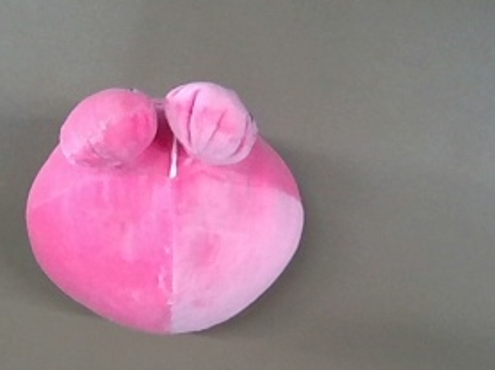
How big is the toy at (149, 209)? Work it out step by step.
Physical size ~ 18.6 cm
Edge pixels: (27, 218), (300, 200)
Apparent size = sqrt((300 - 27)**2 + (218 - 200)**2) = 274 px
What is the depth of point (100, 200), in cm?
42.1
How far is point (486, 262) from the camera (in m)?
0.56
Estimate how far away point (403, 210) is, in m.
0.56
